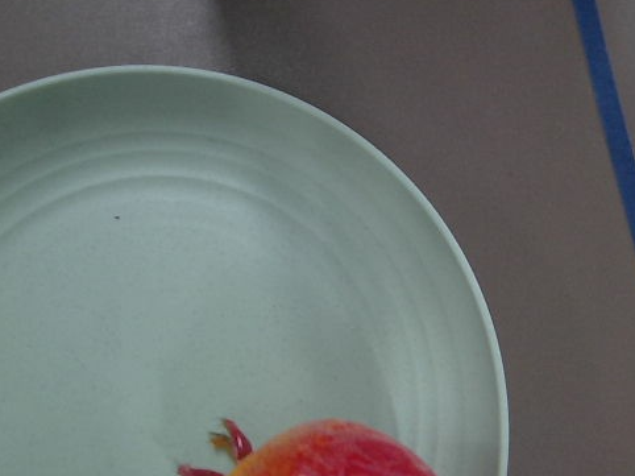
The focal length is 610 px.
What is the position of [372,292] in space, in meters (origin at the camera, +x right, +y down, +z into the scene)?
(0.020, 0.019, 0.219)

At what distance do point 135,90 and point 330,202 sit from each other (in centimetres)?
7.7

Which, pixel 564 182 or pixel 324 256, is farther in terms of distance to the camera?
pixel 564 182

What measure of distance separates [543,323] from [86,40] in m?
0.205

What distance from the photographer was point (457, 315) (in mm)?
208

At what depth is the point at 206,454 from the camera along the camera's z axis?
0.209 m

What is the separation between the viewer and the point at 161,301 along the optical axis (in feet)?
0.701

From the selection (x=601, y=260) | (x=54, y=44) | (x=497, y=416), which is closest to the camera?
(x=497, y=416)

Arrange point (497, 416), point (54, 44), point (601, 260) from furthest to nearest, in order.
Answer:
point (601, 260) → point (54, 44) → point (497, 416)

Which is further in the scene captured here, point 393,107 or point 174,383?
point 393,107

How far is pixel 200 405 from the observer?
21.1cm

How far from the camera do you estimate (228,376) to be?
0.214m

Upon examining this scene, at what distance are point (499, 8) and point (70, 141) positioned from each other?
176 millimetres

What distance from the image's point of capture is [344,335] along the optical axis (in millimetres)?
219

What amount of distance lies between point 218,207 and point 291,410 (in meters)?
0.077

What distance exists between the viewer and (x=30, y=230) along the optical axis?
207mm

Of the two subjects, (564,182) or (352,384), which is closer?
(352,384)

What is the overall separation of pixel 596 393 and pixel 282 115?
0.523ft

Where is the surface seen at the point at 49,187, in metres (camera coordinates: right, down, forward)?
(-0.093, -0.017, 0.208)

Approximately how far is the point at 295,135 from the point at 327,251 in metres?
0.043

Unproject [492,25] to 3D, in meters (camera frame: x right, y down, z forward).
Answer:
(0.071, -0.086, 0.250)

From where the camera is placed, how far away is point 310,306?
220mm

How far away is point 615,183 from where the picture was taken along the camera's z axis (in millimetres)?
250
